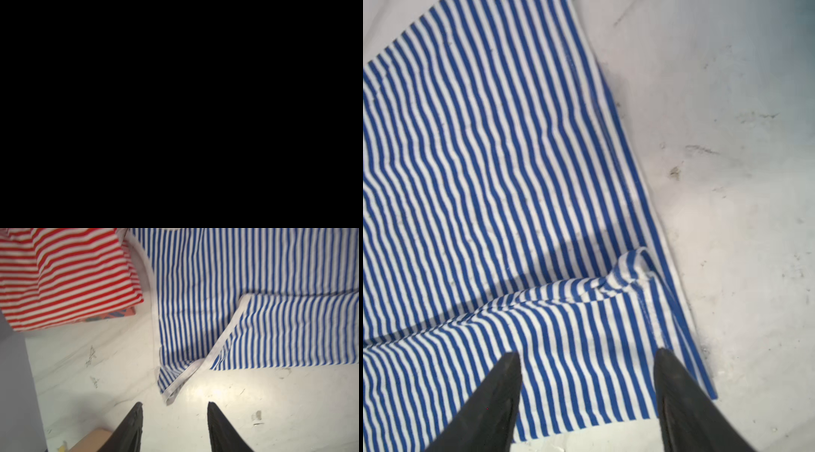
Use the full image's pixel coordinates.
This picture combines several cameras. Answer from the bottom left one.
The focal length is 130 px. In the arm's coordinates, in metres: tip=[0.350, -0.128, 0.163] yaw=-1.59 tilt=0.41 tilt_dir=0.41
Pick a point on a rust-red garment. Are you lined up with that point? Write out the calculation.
Rust-red garment: at (124, 313)
Going straight down, the gripper lands at: (188, 359)
Offset right in the picture: about -0.116 m
Offset up in the picture: about 0.081 m
Picture right, in the arm's axes = (cos(yaw), sin(yaw)) = (cos(-1.59), sin(-1.59)) = (-0.019, -1.000)
Picture up, in the arm's axes = (-sin(yaw), cos(yaw)) = (1.000, -0.019)
Move = offset right * picture right + offset up * picture up = -0.116 * (-0.019, -1.000) + 0.081 * (1.000, -0.019) = (0.083, 0.114) m
Goal = tip + move = (0.350, -0.128) + (0.083, 0.114) = (0.433, -0.014) m
Distance to move = sqrt(0.083^2 + 0.114^2) = 0.141 m
Lined up (within 0.02 m)? 0.141 >= 0.02, so no
